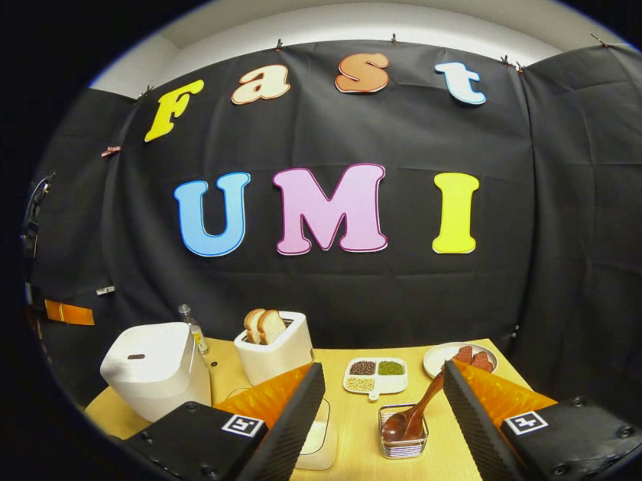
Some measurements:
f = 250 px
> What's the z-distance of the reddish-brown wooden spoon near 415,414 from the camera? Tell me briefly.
The z-distance from the camera to the reddish-brown wooden spoon near 415,414 is 26 cm.
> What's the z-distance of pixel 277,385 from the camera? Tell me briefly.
The z-distance from the camera to pixel 277,385 is 11 cm.
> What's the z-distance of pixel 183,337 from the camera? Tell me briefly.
The z-distance from the camera to pixel 183,337 is 46 cm.
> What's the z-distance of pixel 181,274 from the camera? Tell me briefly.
The z-distance from the camera to pixel 181,274 is 82 cm.
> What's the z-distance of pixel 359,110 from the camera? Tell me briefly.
The z-distance from the camera to pixel 359,110 is 73 cm.
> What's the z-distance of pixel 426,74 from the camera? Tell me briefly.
The z-distance from the camera to pixel 426,74 is 69 cm.
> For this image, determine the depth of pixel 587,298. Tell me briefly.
From the viewpoint of this photo, pixel 587,298 is 41 cm away.
